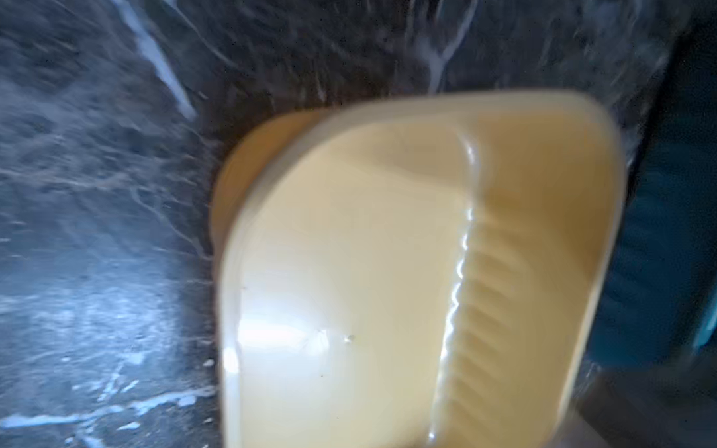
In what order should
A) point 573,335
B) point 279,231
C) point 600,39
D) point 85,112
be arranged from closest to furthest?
point 85,112, point 279,231, point 573,335, point 600,39

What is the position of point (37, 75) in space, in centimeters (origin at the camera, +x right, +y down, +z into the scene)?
(-10.6, -4.6, 13.2)

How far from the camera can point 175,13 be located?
14.9 centimetres

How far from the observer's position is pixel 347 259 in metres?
0.21

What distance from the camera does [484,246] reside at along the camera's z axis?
24.1 cm

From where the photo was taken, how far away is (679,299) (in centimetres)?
26.7

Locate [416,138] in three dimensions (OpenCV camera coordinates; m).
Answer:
(0.024, -0.036, 0.210)

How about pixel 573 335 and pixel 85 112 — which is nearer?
pixel 85 112

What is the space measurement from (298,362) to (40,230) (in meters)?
0.13

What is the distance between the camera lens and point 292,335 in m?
0.21

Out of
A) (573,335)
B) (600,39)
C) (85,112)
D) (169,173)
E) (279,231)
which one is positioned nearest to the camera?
(85,112)

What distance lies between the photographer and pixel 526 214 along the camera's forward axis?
0.22 m

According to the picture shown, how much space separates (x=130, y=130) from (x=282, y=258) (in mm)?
81

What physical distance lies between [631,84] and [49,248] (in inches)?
12.00

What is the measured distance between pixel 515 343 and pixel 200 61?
0.19 meters

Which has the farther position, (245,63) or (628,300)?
(628,300)

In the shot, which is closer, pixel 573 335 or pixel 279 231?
pixel 279 231

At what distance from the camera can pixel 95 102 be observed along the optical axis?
14.3 cm

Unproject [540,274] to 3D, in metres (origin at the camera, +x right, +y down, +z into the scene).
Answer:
(0.080, 0.022, 0.222)

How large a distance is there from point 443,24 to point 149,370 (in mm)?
193

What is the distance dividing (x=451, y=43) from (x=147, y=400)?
204mm

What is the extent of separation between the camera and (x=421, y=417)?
278mm

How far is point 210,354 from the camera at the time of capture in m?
0.20
